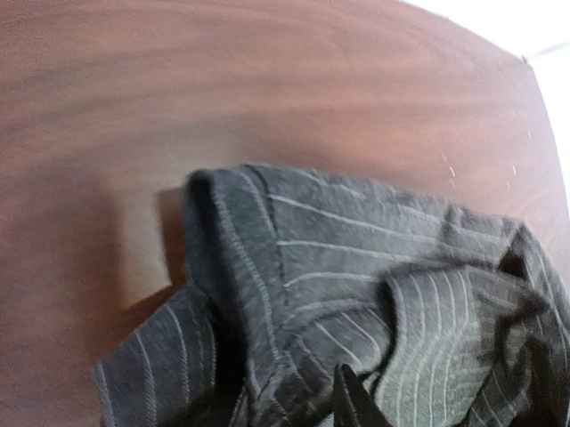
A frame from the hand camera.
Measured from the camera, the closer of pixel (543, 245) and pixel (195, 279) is pixel (195, 279).
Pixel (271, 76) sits 11.7 cm from the camera.
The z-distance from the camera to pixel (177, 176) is 9.7 cm.
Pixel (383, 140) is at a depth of 14.6 cm.
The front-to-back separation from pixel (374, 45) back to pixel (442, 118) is 2.6 cm.
